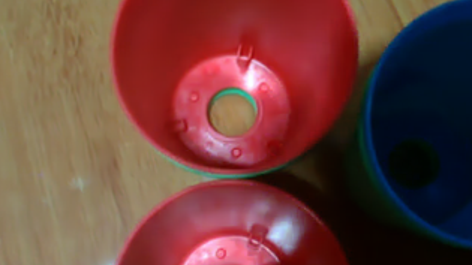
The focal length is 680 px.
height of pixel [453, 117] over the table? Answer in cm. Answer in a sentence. It's 2.0 cm up.
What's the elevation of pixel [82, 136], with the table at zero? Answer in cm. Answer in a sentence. It's 0.0 cm up.
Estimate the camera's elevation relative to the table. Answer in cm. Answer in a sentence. It's 30.5 cm up.
